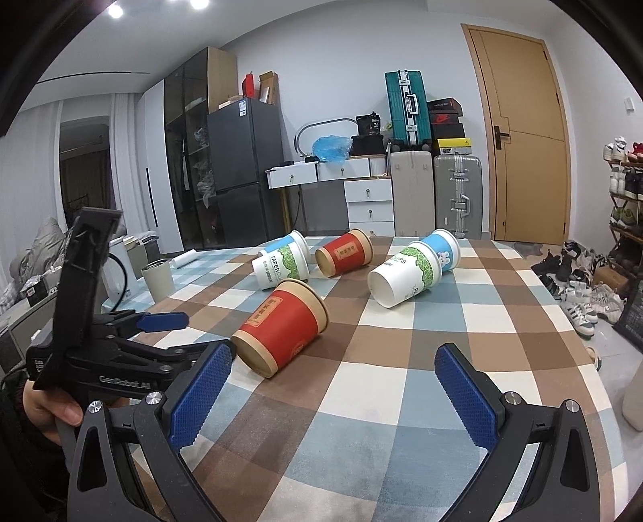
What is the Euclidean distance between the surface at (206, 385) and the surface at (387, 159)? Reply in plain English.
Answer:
Between the surface at (206, 385) and the surface at (387, 159), the distance is 2.037 m.
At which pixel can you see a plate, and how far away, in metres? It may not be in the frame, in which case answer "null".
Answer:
null
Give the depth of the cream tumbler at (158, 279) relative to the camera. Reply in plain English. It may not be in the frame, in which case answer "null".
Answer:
Looking through the camera, the cream tumbler at (158, 279) is about 0.552 m away.
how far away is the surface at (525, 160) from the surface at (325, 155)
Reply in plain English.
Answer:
The direct distance between the surface at (325, 155) and the surface at (525, 160) works out to 1.823 m.
